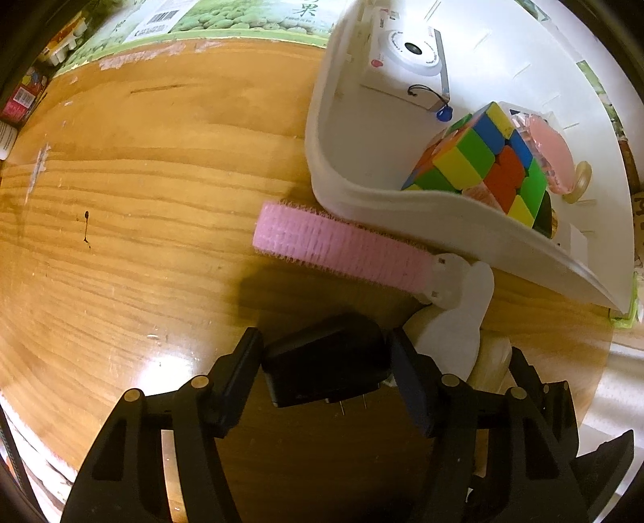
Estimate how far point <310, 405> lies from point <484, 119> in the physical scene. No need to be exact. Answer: 17cm
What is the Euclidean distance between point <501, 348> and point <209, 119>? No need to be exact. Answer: 22cm
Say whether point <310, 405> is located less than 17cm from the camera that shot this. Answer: yes
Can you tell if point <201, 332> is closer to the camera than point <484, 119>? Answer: no
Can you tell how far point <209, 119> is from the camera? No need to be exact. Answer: 11cm
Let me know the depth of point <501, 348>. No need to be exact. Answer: 12cm
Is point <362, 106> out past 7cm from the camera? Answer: yes
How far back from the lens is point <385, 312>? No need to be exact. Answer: 13cm
